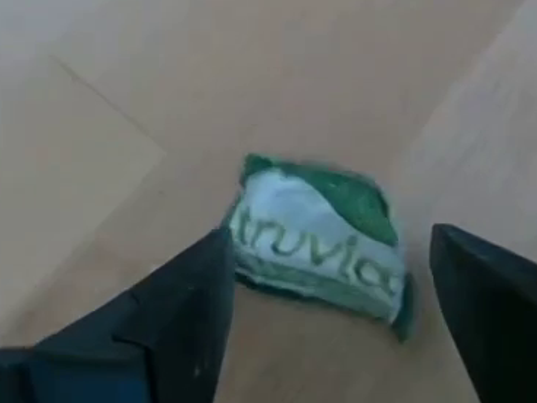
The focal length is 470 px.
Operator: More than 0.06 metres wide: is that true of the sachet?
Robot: No
